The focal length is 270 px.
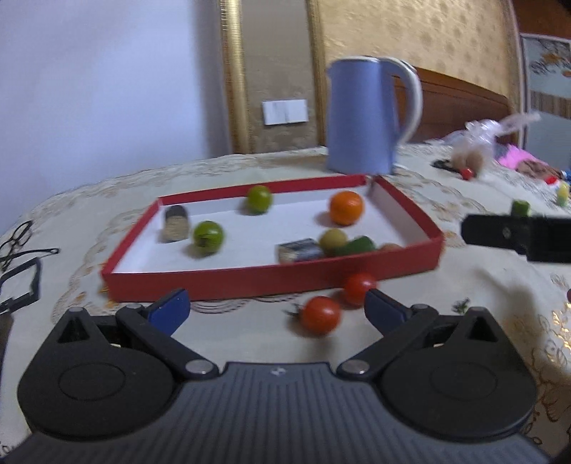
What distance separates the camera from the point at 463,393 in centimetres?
3.9

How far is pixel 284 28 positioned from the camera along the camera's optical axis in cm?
80.8

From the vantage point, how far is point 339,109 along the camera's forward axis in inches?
18.06

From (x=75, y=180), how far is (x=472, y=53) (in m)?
2.497

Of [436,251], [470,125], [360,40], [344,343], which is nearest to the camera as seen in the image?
[344,343]

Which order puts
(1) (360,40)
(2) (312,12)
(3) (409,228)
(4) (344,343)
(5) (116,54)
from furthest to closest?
(1) (360,40) → (2) (312,12) → (5) (116,54) → (3) (409,228) → (4) (344,343)

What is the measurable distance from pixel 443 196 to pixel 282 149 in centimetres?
72.3

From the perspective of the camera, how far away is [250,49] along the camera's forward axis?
80.4cm

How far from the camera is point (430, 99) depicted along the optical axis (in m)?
1.131

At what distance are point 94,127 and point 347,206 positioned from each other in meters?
0.961

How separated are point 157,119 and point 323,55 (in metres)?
0.685

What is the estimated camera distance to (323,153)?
26.21 inches

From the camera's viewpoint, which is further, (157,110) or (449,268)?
(157,110)

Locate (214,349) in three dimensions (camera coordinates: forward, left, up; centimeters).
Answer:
(16.6, 4.4, -8.5)

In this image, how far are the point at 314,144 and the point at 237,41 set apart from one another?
0.509 m

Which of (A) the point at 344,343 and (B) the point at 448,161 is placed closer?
(A) the point at 344,343

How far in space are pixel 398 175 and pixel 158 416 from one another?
0.523 meters

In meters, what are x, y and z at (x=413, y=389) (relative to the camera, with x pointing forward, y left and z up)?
(0.045, -0.030, -0.036)

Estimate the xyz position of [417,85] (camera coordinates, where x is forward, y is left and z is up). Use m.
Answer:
(0.377, -0.247, 0.248)

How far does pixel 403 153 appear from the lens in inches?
25.19

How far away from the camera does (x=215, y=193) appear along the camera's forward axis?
1.186 ft

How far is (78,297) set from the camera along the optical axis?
0.210 metres
